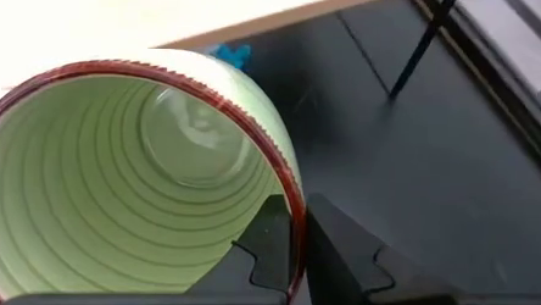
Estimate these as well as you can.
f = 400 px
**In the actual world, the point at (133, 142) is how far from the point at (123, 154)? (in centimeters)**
0.7 centimetres

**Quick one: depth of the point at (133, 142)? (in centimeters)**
15.6 centimetres

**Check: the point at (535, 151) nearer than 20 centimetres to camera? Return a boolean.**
False

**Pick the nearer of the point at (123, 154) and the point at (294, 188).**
The point at (294, 188)

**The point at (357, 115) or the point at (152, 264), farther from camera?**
The point at (357, 115)

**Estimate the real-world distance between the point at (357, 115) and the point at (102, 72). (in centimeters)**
30.2 centimetres

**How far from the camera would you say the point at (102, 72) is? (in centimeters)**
9.0 centimetres

